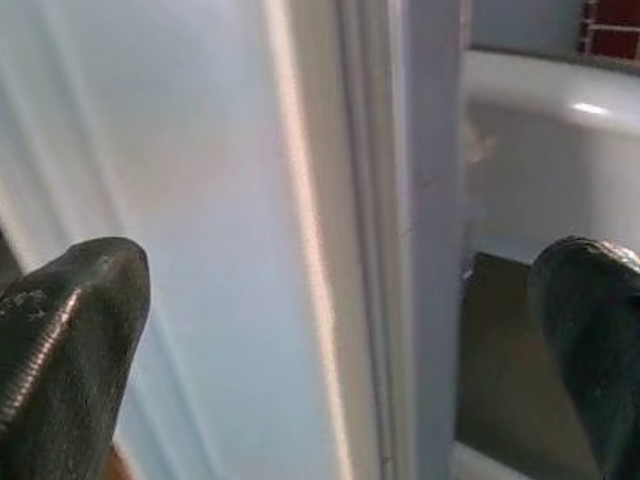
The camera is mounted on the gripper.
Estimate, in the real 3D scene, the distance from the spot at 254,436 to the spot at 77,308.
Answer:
About 0.198 meters
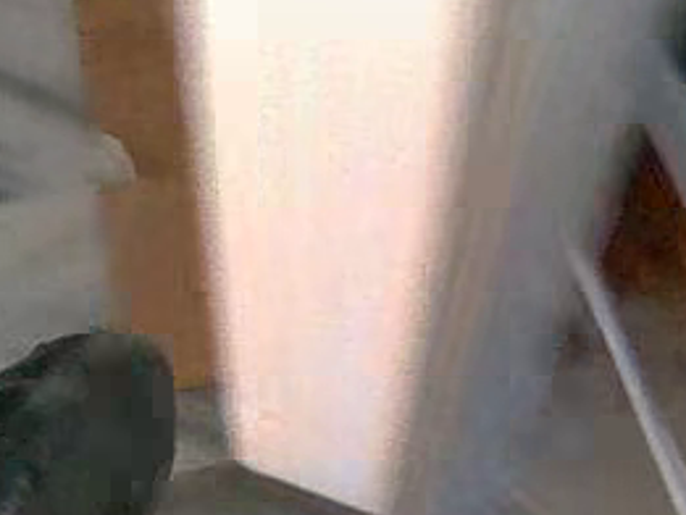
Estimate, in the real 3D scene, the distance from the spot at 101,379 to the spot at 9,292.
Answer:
About 0.886 meters
